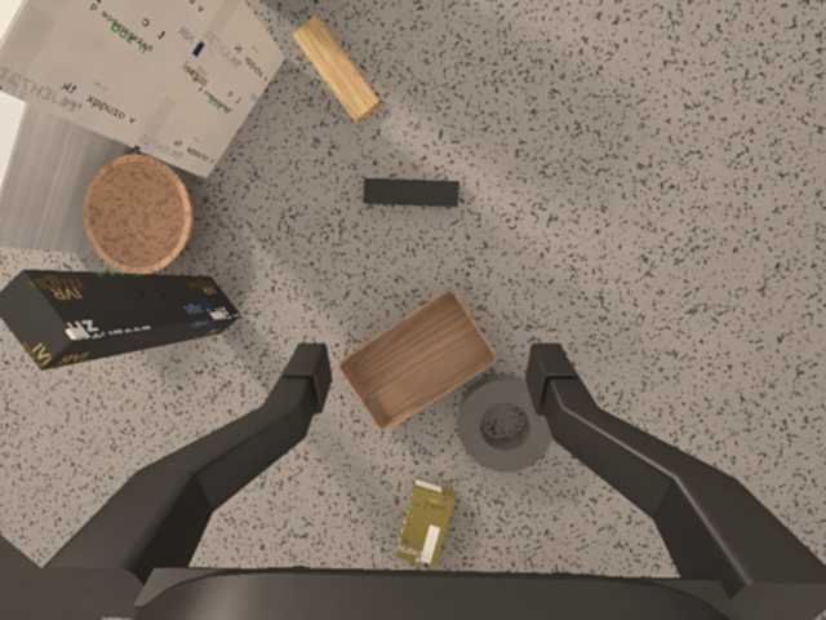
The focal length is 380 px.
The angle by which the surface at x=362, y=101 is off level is 0 degrees.
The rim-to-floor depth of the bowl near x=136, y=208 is 18 mm.
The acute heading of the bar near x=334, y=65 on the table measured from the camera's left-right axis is 54 degrees.
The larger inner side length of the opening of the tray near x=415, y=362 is 91 mm.
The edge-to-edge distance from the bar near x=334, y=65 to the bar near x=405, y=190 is 38 mm.
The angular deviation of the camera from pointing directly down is 7 degrees.
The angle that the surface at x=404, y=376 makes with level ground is 0 degrees.
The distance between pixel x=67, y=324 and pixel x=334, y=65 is 218 mm.
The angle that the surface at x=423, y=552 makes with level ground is 0 degrees.
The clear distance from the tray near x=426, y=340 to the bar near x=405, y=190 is 56 mm.
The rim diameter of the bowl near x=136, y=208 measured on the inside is 72 mm.
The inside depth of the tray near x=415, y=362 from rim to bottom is 15 mm.
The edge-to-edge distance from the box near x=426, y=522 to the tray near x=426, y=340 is 44 mm.
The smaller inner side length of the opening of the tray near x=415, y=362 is 54 mm.
